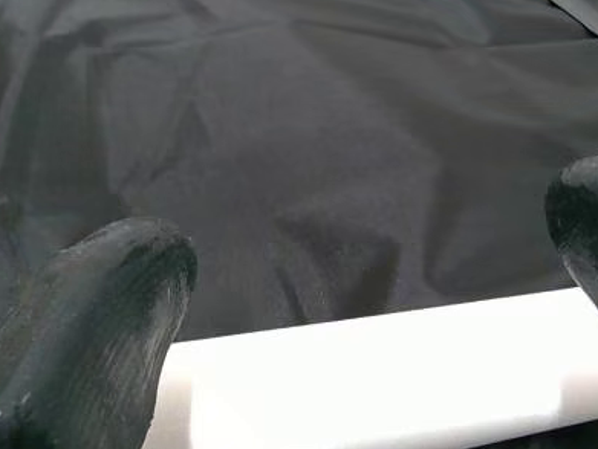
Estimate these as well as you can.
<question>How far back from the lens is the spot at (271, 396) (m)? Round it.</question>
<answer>Its depth is about 0.13 m.</answer>
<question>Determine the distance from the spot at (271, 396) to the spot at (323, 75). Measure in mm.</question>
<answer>approx 197 mm</answer>
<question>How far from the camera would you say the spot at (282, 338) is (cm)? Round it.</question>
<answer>The depth is 15 cm.</answer>
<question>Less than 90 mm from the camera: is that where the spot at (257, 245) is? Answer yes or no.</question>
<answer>No.</answer>
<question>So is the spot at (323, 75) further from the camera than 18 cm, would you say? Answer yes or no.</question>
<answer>Yes.</answer>
